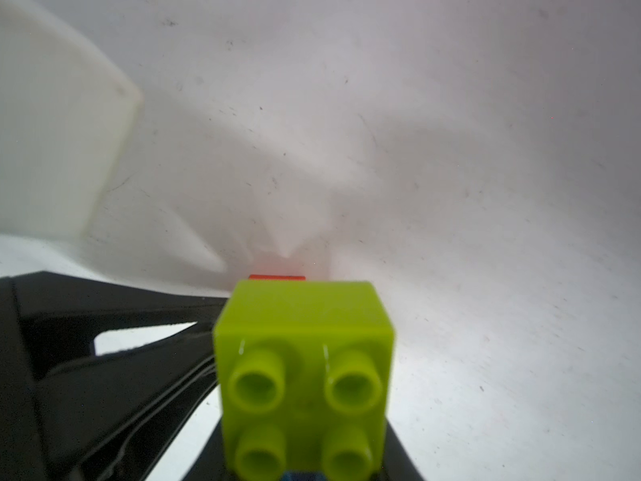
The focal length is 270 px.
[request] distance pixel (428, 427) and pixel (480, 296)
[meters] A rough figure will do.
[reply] about 0.08 m
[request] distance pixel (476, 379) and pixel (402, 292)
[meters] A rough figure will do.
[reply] about 0.06 m
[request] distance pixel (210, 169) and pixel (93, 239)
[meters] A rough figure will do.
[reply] about 0.07 m
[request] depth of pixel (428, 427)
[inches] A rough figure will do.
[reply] about 6 in
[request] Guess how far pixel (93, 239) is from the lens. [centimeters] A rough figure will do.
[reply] about 12 cm
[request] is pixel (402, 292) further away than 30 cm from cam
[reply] nope
